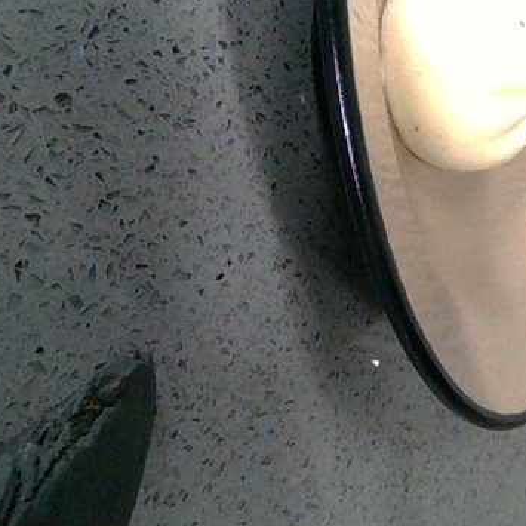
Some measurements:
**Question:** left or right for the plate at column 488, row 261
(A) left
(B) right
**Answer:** B

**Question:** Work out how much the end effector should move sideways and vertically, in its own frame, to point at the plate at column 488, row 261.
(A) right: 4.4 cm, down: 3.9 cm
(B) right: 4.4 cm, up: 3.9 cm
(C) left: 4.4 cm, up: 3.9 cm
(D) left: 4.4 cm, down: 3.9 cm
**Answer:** A

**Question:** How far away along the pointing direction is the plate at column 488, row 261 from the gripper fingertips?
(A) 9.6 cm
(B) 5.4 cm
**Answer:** A

